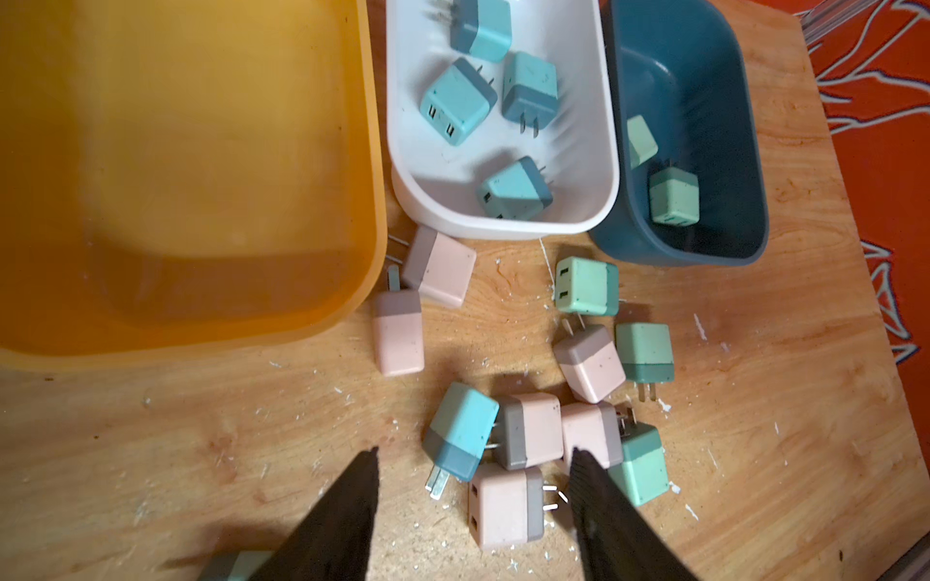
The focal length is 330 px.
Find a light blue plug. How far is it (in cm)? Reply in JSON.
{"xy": [460, 99], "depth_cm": 23.8}
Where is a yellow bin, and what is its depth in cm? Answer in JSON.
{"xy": [195, 231], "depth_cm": 19.2}
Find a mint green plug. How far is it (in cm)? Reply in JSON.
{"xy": [673, 184], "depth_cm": 30.7}
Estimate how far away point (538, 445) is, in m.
0.221
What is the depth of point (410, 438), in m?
0.217
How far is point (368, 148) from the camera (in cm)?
17.6
